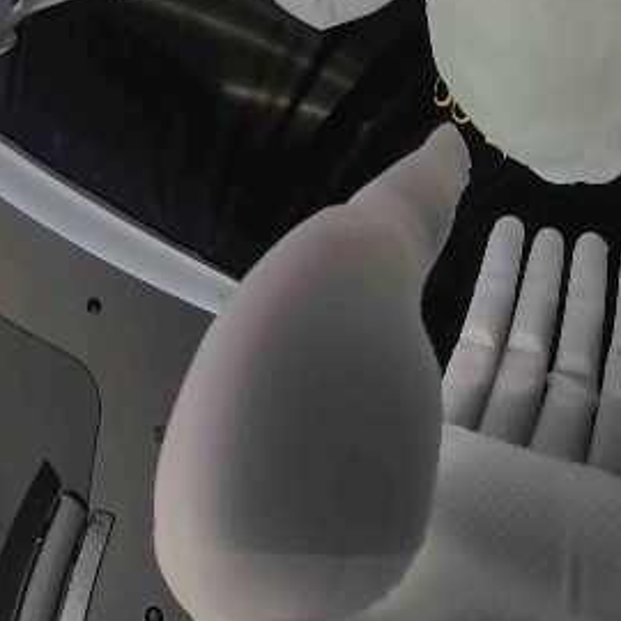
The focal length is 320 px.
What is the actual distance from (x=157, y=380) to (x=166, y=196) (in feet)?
1.99

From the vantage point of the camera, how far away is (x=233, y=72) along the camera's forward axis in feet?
3.36

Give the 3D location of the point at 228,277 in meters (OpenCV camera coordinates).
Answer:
(-0.424, -0.131, 1.616)

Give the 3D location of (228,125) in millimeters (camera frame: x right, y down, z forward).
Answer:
(-350, -567, 1156)

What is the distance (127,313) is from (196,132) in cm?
62.3

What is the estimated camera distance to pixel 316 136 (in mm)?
1218

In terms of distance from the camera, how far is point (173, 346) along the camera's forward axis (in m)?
1.31

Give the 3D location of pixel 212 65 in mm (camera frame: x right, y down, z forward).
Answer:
(-395, -680, 991)

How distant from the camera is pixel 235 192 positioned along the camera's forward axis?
1.36m

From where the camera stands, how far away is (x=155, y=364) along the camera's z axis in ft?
4.04

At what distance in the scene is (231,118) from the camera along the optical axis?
3.740ft

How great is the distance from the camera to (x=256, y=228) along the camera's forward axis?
1.50 m

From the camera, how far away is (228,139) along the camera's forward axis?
3.913 ft

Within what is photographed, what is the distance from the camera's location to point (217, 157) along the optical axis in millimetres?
1236
